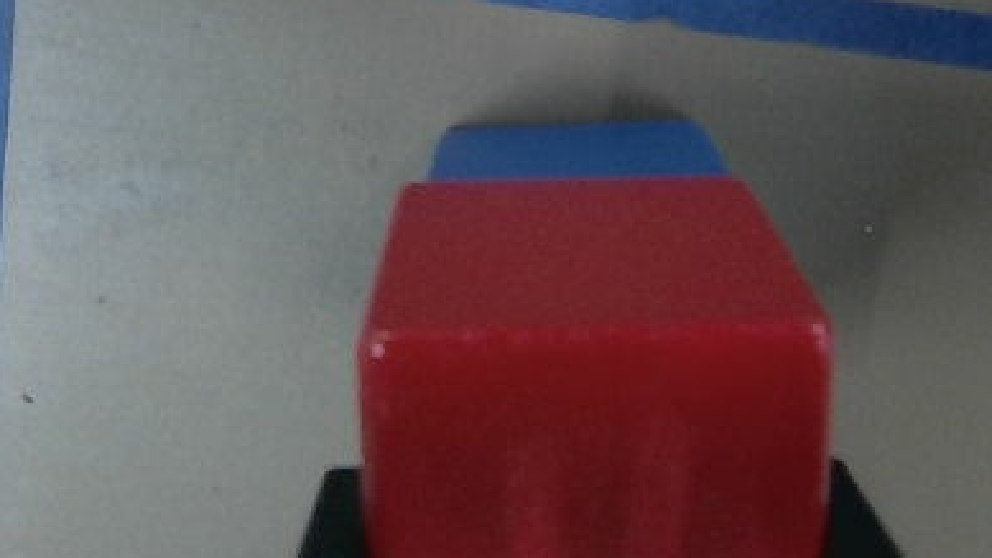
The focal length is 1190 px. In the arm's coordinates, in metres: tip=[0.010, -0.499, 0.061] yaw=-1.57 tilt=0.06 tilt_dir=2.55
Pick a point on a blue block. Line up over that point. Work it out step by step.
Blue block: pixel (577, 151)
Where the gripper would land: (580, 529)
Offset right in the picture ≈ 0.002 m
Offset up in the picture ≈ 0.043 m
Picture right, in the arm's axes = (cos(yaw), sin(yaw)) = (cos(-1.57), sin(-1.57)) = (0.001, -1.000)
Picture up, in the arm's axes = (-sin(yaw), cos(yaw)) = (1.000, 0.001)
Move = offset right × picture right + offset up × picture up = 0.002 × (0.001, -1.000) + 0.043 × (1.000, 0.001) = (0.043, -0.002) m
New position = tip + move = (0.010, -0.499) + (0.043, -0.002) = (0.053, -0.501) m
Length of the move = √(0.043² + (-0.002)²) = 0.043 m
Lined up before moving (within 0.02 m)? 0.043 ≥ 0.02, so no
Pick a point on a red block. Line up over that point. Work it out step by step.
Red block: pixel (590, 431)
Where the gripper would land: (580, 529)
Offset right in the picture ≈ 0.001 m
Offset up in the picture ≈ 0.027 m
Picture right, in the arm's axes = (cos(yaw), sin(yaw)) = (cos(-1.57), sin(-1.57)) = (0.001, -1.000)
Picture up, in the arm's axes = (-sin(yaw), cos(yaw)) = (1.000, 0.001)
Move = offset right × picture right + offset up × picture up = 0.001 × (0.001, -1.000) + 0.027 × (1.000, 0.001) = (0.027, -0.001) m
New position = tip + move = (0.010, -0.499) + (0.027, -0.001) = (0.037, -0.500) m
Length of the move = √(0.027² + (-0.001)²) = 0.027 m
Lined up before moving (within 0.02 m)? 0.027 ≥ 0.02, so no
